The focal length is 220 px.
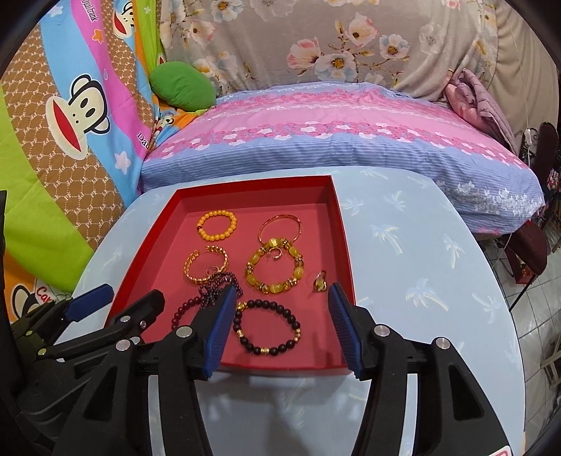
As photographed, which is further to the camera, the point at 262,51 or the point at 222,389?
the point at 262,51

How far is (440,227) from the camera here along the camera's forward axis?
255 mm

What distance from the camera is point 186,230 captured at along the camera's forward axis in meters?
0.316

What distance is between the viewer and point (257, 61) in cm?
85.1

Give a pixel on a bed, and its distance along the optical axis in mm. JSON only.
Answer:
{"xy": [333, 140], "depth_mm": 414}

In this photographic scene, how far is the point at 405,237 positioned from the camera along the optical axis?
0.253 metres

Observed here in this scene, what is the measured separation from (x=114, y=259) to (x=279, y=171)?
0.351 m

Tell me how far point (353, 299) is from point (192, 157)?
0.464 metres

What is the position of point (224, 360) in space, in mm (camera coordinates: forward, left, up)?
(177, 55, -118)

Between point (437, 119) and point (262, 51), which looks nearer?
point (437, 119)

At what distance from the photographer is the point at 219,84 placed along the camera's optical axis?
0.924 metres

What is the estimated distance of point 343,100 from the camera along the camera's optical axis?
724 millimetres

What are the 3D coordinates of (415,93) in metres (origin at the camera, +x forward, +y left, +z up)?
(0.799, -0.706, 0.752)

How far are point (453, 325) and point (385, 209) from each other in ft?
0.622

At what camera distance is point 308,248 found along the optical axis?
263 mm

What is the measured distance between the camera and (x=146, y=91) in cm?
55.0

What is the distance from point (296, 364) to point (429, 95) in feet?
4.251

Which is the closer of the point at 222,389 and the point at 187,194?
the point at 222,389
